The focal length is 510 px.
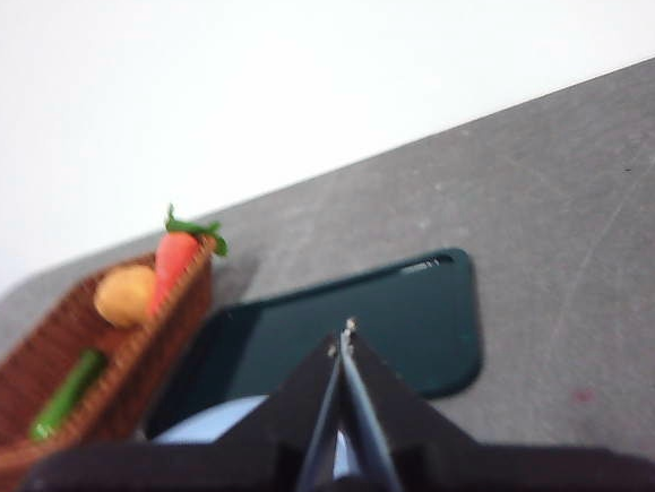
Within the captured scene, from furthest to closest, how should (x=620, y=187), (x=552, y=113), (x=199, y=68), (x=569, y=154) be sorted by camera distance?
(x=199, y=68) → (x=552, y=113) → (x=569, y=154) → (x=620, y=187)

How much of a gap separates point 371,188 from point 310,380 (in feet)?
1.887

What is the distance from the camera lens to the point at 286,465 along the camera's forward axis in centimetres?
6.4

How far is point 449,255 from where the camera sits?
43.9 cm

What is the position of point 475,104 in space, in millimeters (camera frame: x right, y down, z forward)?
(207, -198, 708)

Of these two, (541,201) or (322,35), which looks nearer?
(541,201)

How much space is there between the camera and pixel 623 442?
0.243 metres

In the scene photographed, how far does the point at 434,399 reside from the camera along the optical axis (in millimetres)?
316

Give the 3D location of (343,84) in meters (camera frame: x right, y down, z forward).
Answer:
(0.023, -0.230, 0.726)

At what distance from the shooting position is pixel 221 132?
79.7cm

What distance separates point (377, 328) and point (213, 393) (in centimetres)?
14.4

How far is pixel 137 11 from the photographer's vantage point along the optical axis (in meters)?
0.725

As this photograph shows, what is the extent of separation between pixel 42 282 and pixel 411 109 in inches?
28.13

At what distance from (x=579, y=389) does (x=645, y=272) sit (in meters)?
0.109

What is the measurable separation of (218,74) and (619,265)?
1.969ft

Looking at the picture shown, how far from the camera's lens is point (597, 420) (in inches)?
10.16

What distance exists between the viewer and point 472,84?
0.695 m

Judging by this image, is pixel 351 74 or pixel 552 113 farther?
pixel 351 74

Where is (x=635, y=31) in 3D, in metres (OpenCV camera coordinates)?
(0.385, -0.269, 0.630)

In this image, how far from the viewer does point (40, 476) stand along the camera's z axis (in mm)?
55

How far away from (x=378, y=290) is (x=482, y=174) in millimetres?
208

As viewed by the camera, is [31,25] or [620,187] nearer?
[620,187]

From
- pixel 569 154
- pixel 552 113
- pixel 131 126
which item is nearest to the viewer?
pixel 569 154
